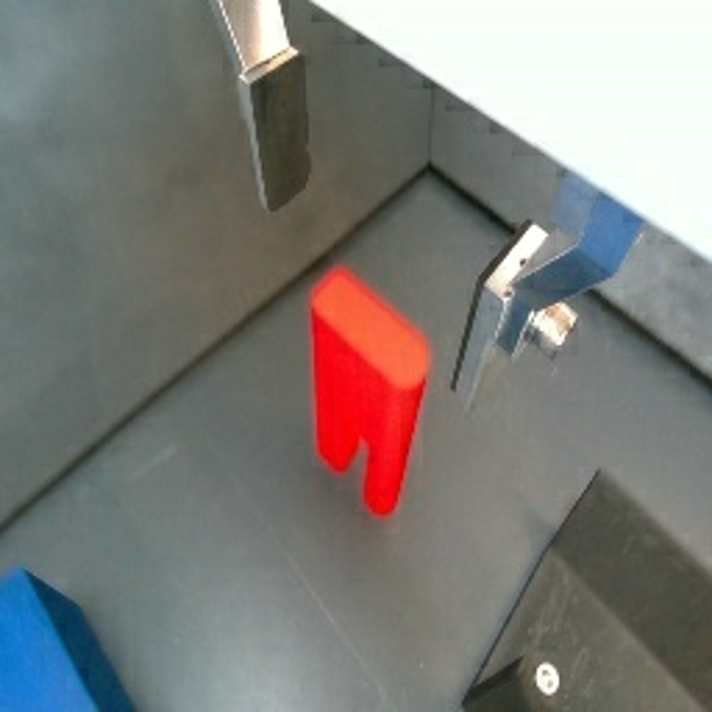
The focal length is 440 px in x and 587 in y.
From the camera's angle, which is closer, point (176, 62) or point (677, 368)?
point (176, 62)

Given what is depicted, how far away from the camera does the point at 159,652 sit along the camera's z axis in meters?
0.21

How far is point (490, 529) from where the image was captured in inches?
9.50

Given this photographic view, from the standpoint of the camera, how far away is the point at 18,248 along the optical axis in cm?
22.6

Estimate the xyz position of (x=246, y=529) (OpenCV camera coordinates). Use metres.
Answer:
(-0.056, 0.072, 0.238)

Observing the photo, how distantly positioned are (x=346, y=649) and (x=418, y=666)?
36mm

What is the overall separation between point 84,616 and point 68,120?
196mm

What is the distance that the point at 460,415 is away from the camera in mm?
274

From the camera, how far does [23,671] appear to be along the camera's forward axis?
161 millimetres

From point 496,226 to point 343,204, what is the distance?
0.13 metres

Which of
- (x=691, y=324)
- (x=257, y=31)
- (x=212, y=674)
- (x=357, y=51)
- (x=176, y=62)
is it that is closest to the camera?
(x=257, y=31)

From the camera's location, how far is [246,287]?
11.54 inches

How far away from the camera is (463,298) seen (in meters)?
0.32

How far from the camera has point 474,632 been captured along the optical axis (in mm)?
217

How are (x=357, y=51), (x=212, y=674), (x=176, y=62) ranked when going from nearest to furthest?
1. (x=212, y=674)
2. (x=176, y=62)
3. (x=357, y=51)

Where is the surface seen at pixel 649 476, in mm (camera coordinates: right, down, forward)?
(181, 55, 258)

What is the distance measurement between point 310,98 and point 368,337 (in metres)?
0.20

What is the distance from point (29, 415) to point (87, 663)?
109 mm

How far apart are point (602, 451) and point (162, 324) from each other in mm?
277

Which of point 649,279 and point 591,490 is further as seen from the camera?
point 649,279

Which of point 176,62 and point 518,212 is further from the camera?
point 518,212

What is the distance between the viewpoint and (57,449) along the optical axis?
0.785ft

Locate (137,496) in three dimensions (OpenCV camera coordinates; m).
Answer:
(-0.119, 0.060, 0.244)
